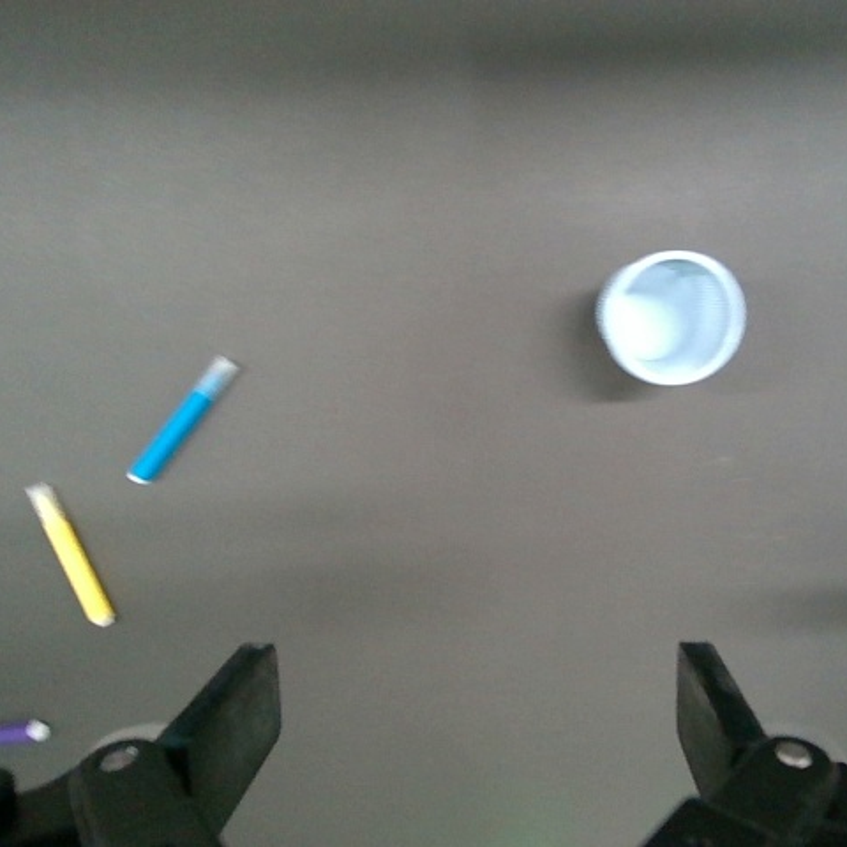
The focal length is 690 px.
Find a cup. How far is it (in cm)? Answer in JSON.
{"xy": [671, 316], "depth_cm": 54.4}
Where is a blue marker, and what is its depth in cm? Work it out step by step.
Pixel: (216, 378)
Edges: (136, 482), (230, 360)
Span in the image = √((230 − 136)² + (482 − 360)²) = 154 px
Actual span ≈ 13.2 cm
Distance from the camera = focal length × actual span ÷ span in the image = 690 × 13.2 ÷ 154 = 59.1 cm
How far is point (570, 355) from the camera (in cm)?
56.2
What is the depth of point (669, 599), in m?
0.604
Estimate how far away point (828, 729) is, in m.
0.630
